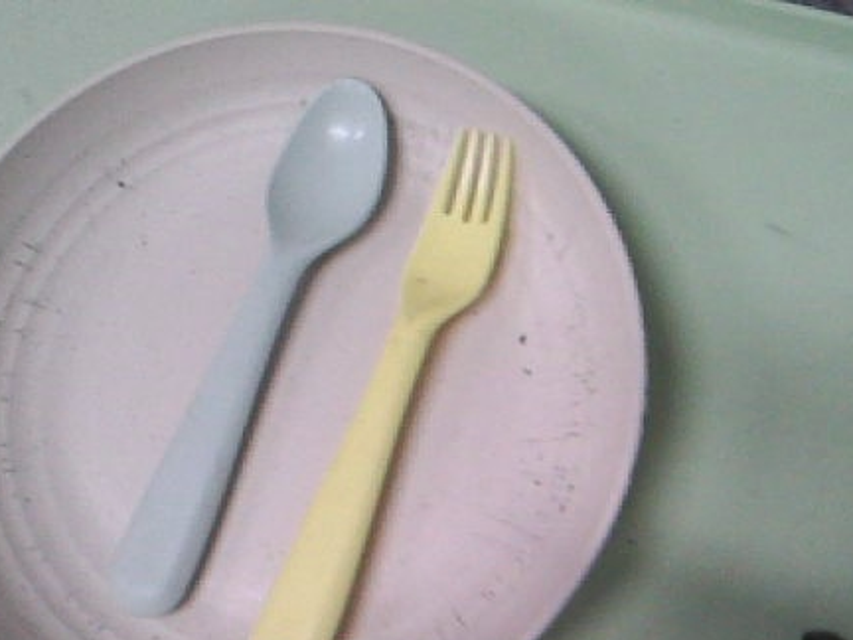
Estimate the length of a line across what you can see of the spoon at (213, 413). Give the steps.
Physical size: about 15.7 cm
Edge pixels: (121, 603), (372, 90)
Apparent size = sqrt((372 - 121)^2 + (603 - 90)^2) = 571 px
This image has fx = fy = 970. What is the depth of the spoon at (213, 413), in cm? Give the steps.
Depth = focal length * physical size / apparent size = 970 * 15.7 / 571 = 26.7 cm
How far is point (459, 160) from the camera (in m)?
0.279
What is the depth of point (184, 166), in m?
0.289
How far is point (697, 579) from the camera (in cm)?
25.8
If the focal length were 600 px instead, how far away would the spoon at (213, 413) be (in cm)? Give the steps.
Depth = focal length * physical size / apparent size = 600 * 15.7 / 571 = 16.5 cm
